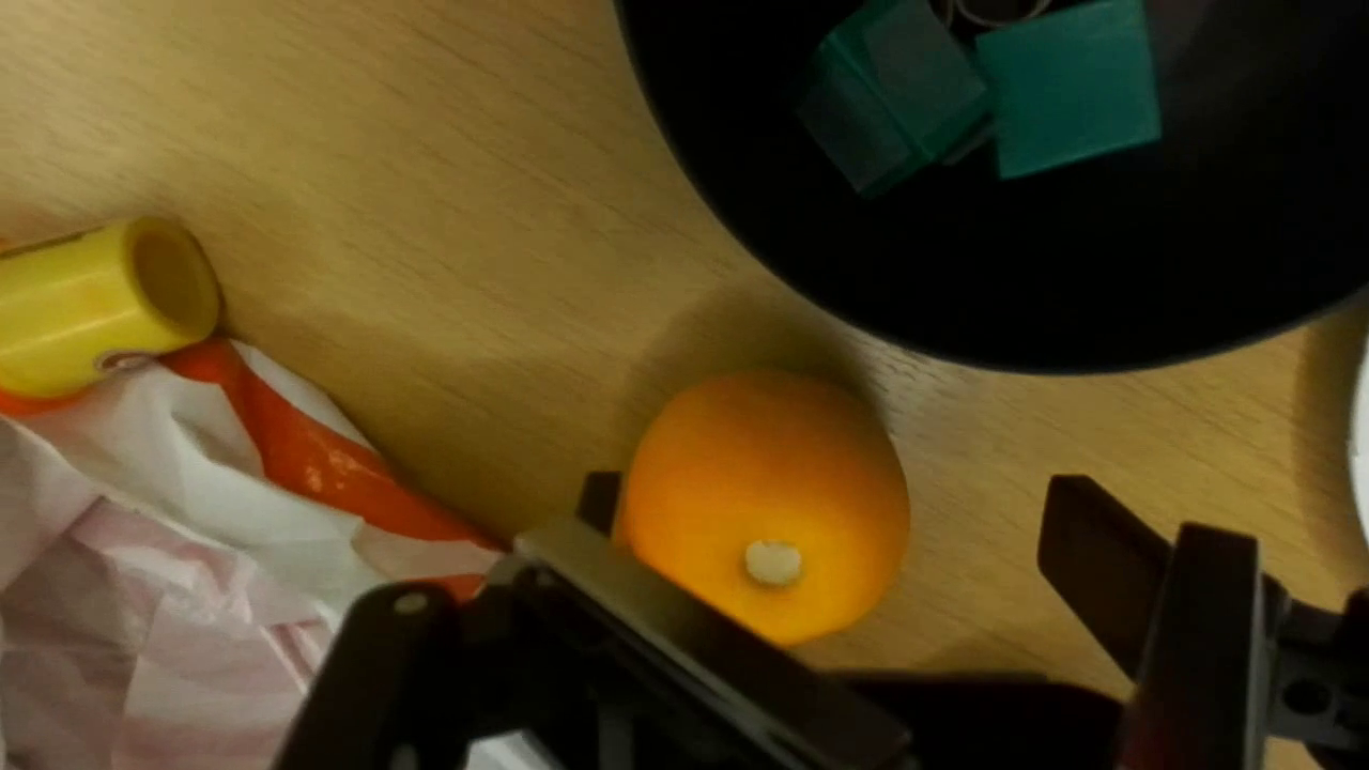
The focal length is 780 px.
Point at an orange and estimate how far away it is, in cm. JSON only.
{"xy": [763, 517], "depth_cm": 17.5}
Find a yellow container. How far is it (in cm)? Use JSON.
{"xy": [107, 290], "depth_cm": 21.2}
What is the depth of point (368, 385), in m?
0.251
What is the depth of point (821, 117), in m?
0.179
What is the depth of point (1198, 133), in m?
0.190
